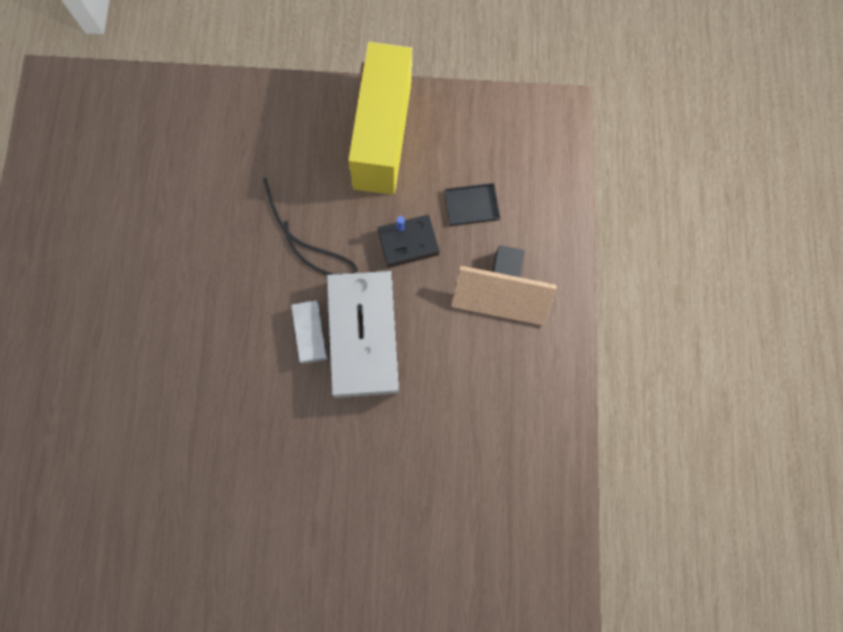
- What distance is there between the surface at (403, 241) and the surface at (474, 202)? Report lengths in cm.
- Around 14.6 centimetres.
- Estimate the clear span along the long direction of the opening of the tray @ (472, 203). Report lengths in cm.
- Around 8.3 centimetres.
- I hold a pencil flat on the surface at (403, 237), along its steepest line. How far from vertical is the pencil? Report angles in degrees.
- Around 89 degrees.
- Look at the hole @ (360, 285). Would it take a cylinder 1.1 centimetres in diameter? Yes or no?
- Yes.
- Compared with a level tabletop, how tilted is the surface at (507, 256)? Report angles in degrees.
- Around 0 degrees.
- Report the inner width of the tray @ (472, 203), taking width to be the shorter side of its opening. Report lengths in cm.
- Around 6.1 centimetres.
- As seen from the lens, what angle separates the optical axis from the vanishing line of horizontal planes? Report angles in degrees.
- Around 78 degrees.
